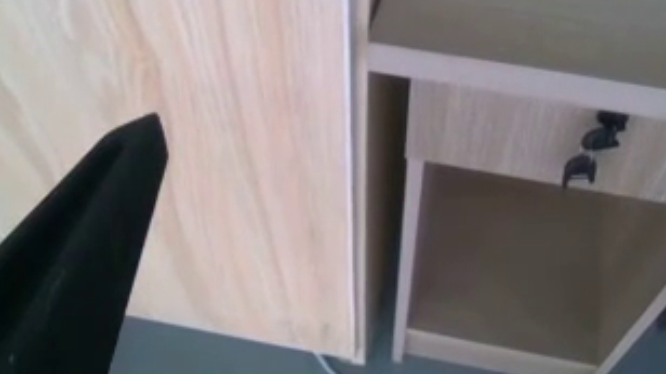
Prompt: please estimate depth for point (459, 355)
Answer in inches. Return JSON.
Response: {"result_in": 39.9}

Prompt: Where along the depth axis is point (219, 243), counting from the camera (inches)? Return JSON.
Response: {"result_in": 30.4}

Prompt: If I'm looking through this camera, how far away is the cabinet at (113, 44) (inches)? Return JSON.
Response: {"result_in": 21.3}

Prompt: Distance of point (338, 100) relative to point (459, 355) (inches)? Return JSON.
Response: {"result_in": 23.2}

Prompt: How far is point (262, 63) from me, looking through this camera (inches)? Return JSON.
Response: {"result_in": 20.7}

